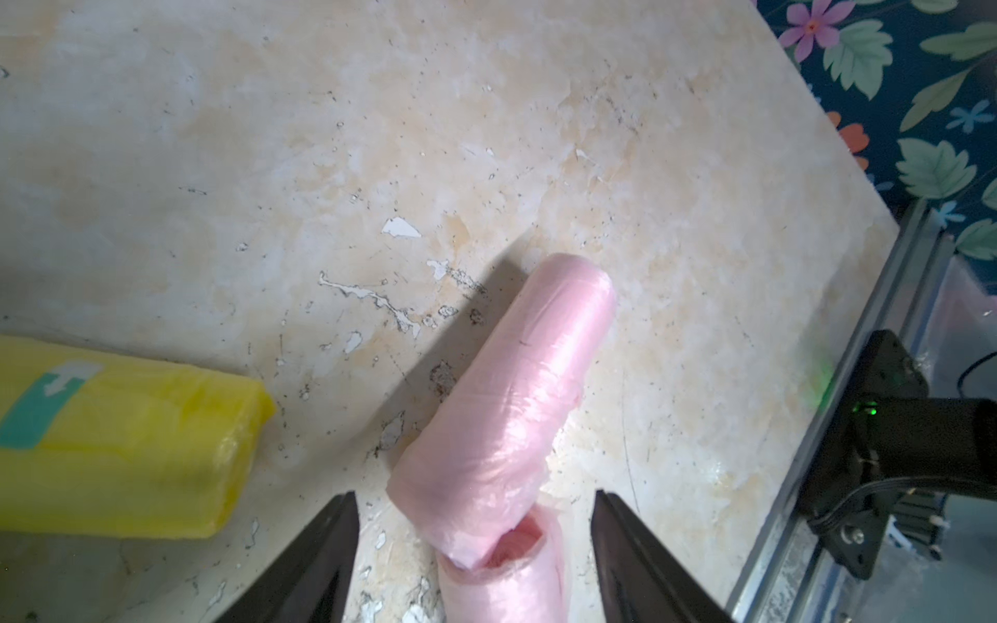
Prompt: how far ahead of the gripper tips is the pale pink roll seen at (469, 476) along its axis
In m, please. Roughly is fine. Reply in plain English.
Response: 0.03 m in the pointing direction.

Prompt: Follow the gripper's pointing line: does it get within 0.05 m of the pale pink roll seen at (469, 476)?
Response: yes

